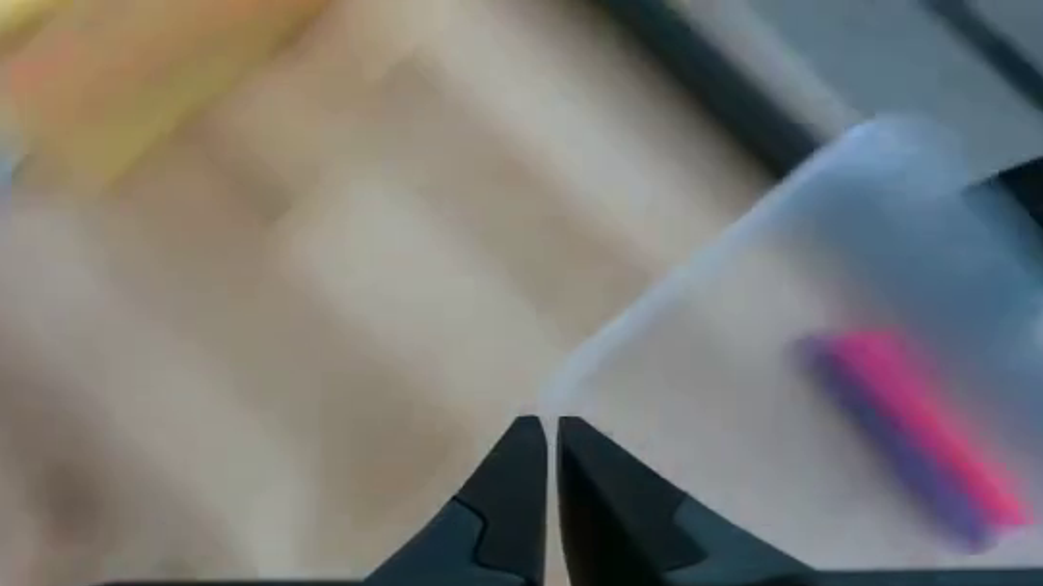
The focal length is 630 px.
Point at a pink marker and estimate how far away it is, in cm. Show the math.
Location: (872, 353)
Opposite edges: (855, 332), (1017, 523)
Size in the image = √((1017 − 855)² + (523 − 332)²) = 250 px
True size ≈ 7.7 cm
Distance = focal length × true size / size in the image = 630 × 7.7 / 250 = 19.4 cm
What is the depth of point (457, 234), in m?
0.210
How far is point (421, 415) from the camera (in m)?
0.200
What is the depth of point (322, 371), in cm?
19.9
